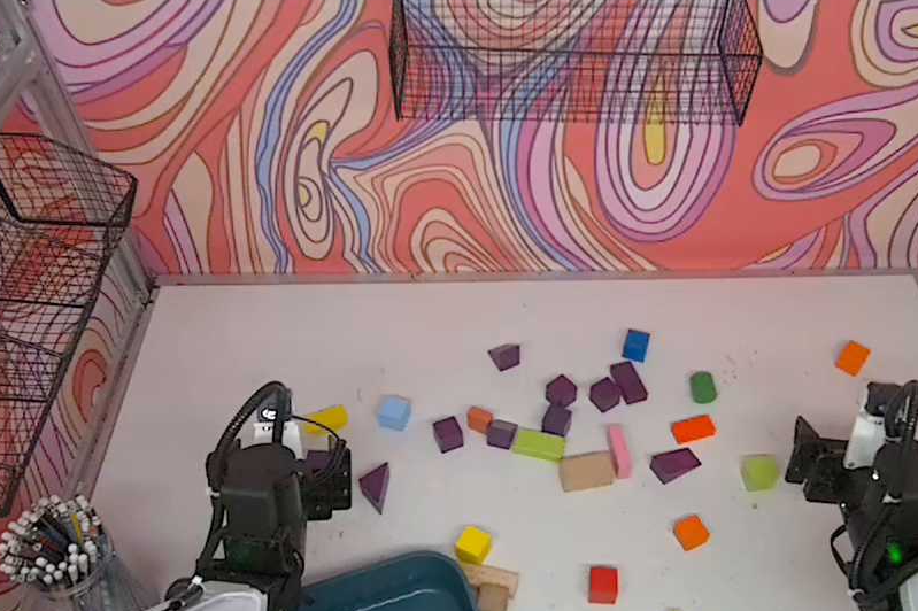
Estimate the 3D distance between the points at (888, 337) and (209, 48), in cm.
95.0
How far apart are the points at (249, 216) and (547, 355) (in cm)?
46.2
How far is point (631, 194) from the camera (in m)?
1.171
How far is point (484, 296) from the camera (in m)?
1.226
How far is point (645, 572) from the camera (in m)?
0.935
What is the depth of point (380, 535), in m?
0.971
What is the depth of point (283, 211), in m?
1.174
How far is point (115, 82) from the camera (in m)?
1.014
